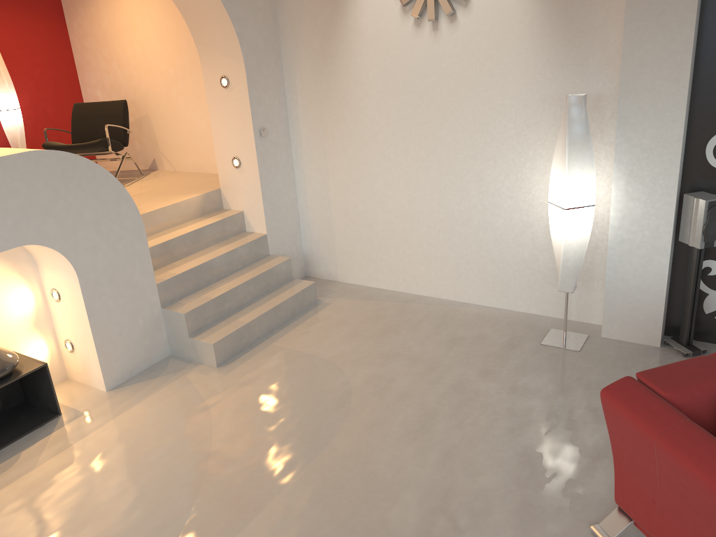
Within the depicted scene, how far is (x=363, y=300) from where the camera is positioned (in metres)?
5.61

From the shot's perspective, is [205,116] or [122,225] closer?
[122,225]

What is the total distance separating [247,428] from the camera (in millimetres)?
3868

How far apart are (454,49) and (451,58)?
7 centimetres

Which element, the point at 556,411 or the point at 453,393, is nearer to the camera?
the point at 556,411

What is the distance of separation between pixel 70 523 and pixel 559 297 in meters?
3.70

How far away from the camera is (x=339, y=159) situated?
5600 mm

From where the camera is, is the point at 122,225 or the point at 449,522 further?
the point at 122,225

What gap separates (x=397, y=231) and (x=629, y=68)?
230cm

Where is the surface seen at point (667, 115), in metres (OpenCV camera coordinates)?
(1.95, -0.97, 3.91)

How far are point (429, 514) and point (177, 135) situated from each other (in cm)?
495

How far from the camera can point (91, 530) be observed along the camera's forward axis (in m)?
3.14

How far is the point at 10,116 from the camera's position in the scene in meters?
6.27

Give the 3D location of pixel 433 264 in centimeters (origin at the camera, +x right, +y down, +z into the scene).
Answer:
(66, -3, 544)

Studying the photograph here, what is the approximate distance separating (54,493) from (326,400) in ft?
5.46

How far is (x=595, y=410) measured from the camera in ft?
12.4

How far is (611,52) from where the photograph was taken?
13.6 feet

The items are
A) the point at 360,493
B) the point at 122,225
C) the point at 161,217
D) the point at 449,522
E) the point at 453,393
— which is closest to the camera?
the point at 449,522

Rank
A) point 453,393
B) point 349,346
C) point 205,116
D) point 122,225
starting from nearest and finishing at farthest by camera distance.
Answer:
point 453,393 < point 122,225 < point 349,346 < point 205,116

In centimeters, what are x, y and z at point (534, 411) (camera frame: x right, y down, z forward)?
(109, 88, 382)

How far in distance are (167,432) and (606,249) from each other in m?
3.33

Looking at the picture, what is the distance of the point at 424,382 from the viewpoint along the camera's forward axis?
13.8 ft

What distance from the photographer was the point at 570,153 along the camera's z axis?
4.05m
